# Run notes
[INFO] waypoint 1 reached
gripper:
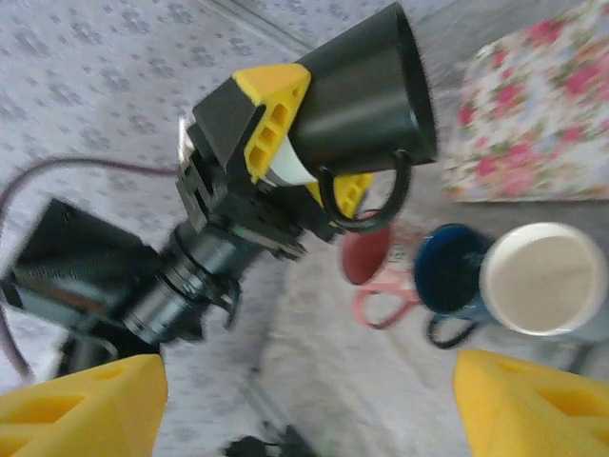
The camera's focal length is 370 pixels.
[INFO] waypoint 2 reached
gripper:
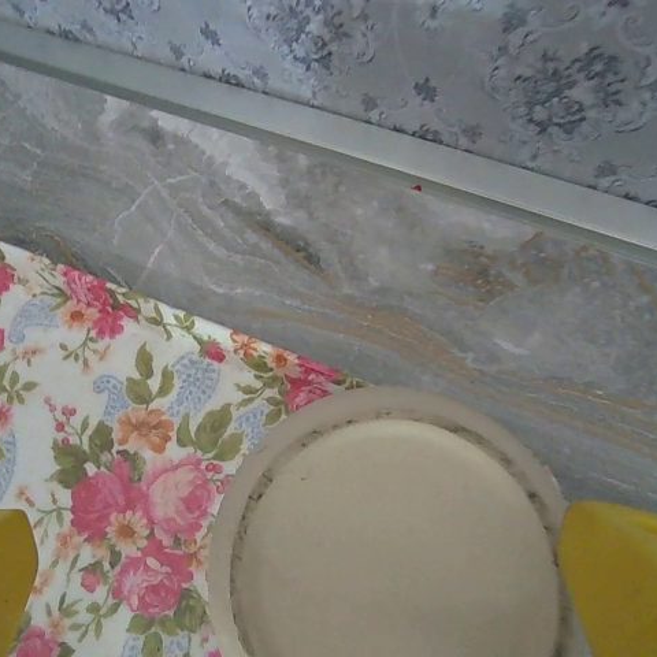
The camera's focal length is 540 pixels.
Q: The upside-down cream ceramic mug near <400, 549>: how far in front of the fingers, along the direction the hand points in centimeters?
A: 0.9
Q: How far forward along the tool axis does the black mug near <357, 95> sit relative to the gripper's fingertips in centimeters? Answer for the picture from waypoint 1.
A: 12.5
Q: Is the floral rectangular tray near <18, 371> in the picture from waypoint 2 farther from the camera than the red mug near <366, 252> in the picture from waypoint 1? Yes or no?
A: no
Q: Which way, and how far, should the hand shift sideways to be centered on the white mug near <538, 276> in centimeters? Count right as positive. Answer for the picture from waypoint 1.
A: +18.4
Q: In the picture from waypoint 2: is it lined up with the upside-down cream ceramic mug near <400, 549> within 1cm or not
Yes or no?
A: no
